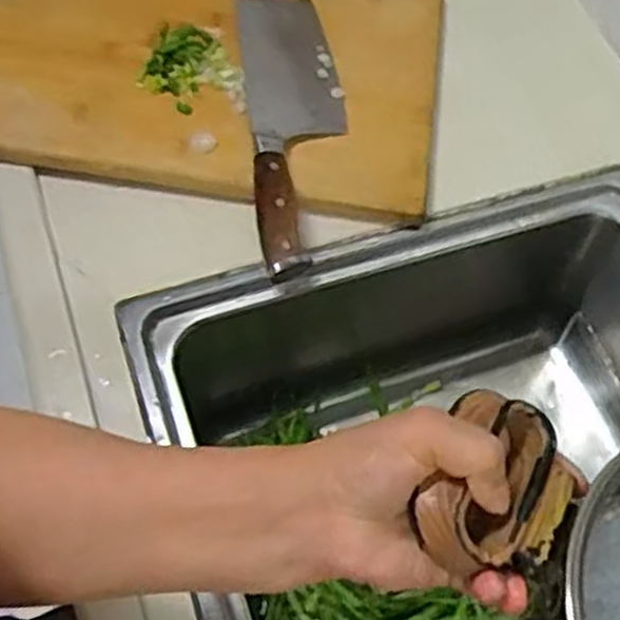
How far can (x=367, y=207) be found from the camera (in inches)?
25.19

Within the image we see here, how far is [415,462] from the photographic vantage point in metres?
0.343

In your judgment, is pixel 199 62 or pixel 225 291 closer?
pixel 225 291

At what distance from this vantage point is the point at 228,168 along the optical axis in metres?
0.636

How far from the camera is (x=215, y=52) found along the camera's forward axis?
0.686m

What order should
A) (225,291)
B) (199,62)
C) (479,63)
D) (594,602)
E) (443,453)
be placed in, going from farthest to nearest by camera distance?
1. (479,63)
2. (199,62)
3. (225,291)
4. (594,602)
5. (443,453)

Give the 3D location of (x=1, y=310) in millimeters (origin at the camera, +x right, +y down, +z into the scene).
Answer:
(-522, -3, 1460)

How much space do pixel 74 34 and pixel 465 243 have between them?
363 mm

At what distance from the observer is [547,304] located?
0.773 meters

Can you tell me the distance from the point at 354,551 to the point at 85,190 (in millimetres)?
398

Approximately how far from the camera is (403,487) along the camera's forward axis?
0.346m

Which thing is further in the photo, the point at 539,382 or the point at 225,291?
the point at 539,382

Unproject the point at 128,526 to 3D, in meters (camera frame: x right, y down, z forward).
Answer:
(-0.073, 0.086, 0.352)

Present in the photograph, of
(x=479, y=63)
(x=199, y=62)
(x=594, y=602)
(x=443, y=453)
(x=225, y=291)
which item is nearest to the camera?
(x=443, y=453)

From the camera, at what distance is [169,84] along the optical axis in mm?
667

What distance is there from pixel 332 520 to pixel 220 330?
13.11 inches

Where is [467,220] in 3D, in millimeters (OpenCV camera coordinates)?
(125, -71, 659)

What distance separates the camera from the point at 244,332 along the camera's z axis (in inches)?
26.68

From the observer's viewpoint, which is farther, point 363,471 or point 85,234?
point 85,234

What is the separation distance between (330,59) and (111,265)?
25.4 cm

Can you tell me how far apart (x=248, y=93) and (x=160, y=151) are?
0.091 meters

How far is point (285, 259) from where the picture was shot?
577mm

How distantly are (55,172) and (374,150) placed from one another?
0.245 m
